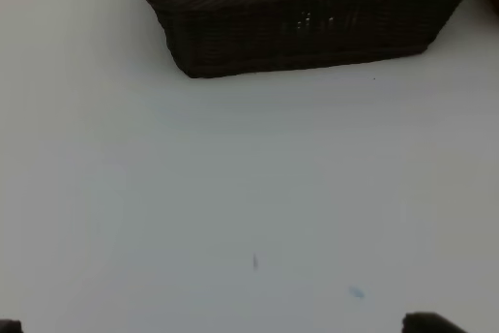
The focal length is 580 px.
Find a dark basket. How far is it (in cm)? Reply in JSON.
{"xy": [233, 15], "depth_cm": 46.7}
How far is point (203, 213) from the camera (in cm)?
45.0
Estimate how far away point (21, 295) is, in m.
0.408
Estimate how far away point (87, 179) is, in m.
0.469
